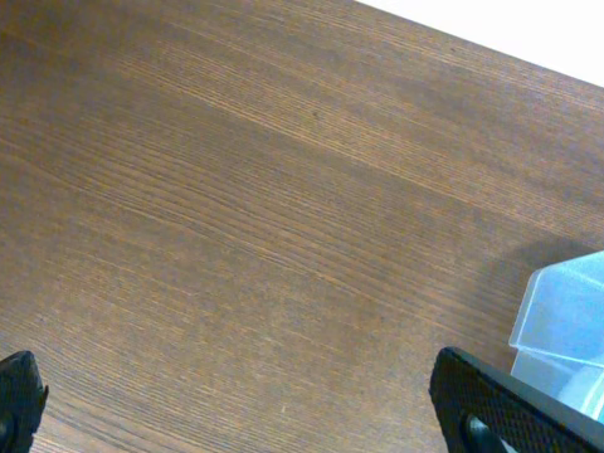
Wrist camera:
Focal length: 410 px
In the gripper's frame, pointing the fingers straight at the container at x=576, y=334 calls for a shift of 25.4 cm right and 13.5 cm down.
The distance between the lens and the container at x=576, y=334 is 30.6 cm.
